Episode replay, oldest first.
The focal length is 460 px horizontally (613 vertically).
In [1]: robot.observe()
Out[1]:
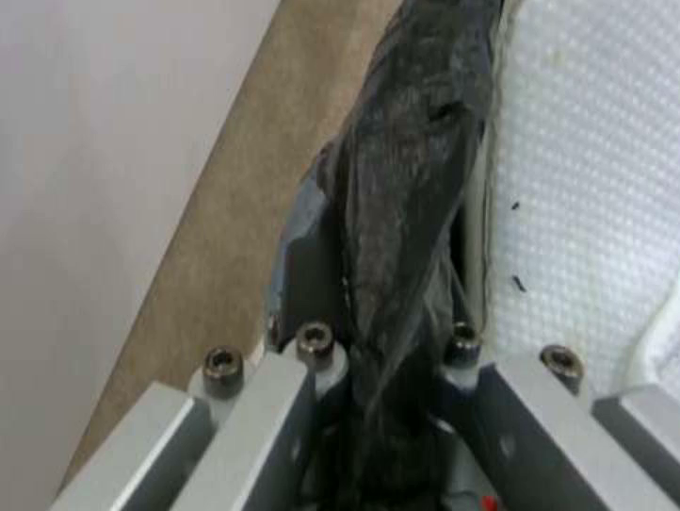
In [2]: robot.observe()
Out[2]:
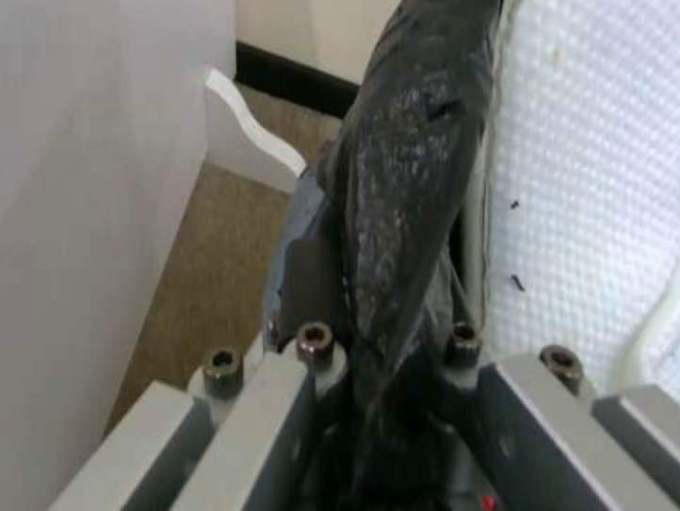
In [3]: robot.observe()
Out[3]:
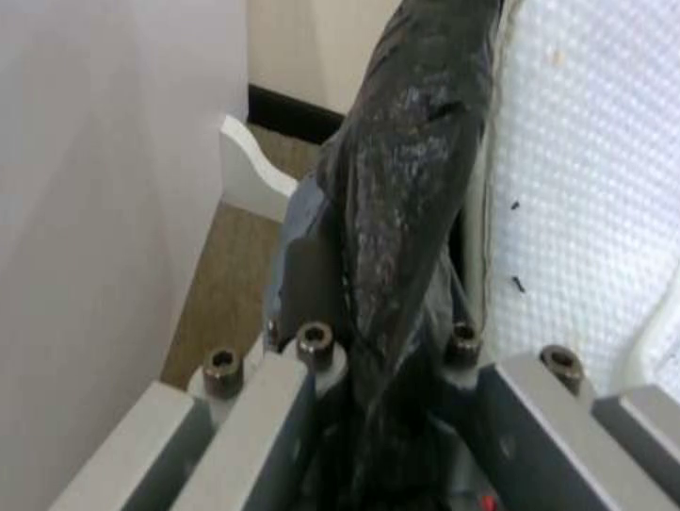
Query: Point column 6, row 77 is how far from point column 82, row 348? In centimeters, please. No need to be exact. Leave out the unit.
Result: 15
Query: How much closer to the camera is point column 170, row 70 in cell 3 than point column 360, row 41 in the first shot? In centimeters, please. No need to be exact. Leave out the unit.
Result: 48
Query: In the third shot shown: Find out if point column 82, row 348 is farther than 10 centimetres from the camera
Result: Yes.
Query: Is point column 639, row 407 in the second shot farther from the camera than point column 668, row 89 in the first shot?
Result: No.
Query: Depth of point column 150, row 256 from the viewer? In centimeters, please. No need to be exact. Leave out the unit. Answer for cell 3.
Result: 38
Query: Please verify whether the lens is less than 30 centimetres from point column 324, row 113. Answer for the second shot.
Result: No.
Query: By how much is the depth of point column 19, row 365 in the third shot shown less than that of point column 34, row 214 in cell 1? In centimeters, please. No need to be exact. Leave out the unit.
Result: 9
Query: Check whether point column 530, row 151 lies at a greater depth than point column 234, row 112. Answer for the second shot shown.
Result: No.
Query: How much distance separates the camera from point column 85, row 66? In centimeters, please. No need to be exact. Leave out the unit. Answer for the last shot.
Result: 23
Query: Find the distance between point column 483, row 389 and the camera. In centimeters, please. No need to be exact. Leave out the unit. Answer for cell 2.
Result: 10
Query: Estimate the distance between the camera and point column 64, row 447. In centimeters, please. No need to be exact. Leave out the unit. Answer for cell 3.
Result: 30
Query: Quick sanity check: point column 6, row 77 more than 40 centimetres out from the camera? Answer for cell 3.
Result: No.
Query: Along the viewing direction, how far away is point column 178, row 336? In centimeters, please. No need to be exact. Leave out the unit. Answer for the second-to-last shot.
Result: 48
